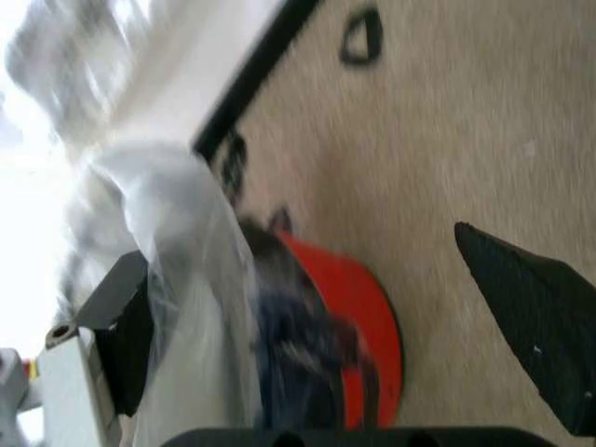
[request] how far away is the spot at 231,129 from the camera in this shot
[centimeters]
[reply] 53.0 centimeters from the camera.
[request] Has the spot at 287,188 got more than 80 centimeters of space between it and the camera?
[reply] No
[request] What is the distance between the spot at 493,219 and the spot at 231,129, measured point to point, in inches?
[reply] 16.0 inches or so.
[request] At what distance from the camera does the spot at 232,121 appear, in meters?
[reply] 0.520 meters or so.
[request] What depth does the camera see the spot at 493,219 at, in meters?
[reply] The spot at 493,219 sits about 0.292 meters away.
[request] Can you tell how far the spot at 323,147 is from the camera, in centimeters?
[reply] Around 41.8 centimeters.
